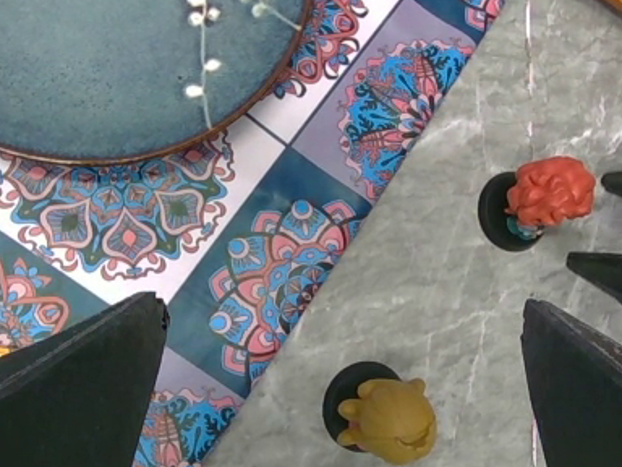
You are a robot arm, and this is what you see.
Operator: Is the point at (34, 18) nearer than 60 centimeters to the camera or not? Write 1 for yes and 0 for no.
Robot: 1
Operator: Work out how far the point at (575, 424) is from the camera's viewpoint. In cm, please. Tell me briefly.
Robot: Depth: 10.6 centimeters.
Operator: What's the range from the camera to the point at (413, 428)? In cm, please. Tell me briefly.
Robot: The camera is 28.1 centimeters from the point at (413, 428).
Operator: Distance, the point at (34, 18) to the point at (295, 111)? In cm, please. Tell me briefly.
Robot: My estimate is 12.9 centimeters.
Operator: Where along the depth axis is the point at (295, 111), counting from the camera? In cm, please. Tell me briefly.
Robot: Estimated at 33.9 centimeters.
